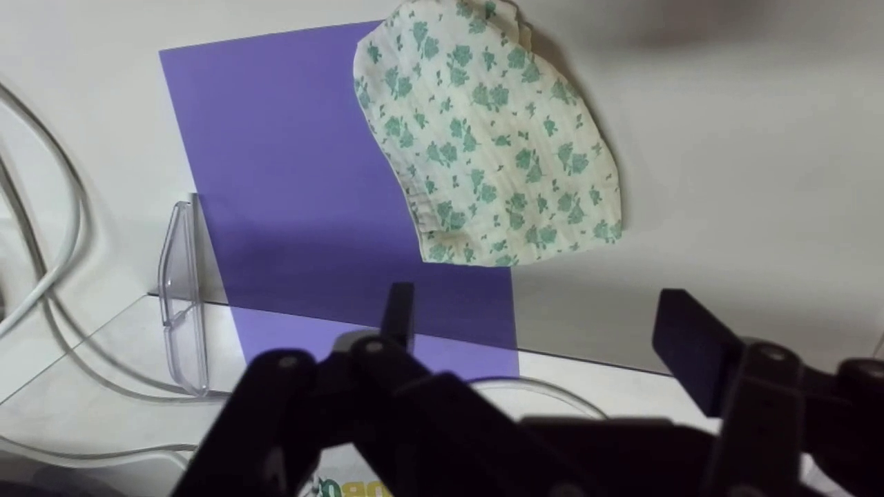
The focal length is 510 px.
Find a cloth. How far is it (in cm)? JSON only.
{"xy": [483, 128], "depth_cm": 38.5}
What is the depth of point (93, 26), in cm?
39.1
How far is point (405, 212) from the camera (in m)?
0.426
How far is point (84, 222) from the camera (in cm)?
44.9
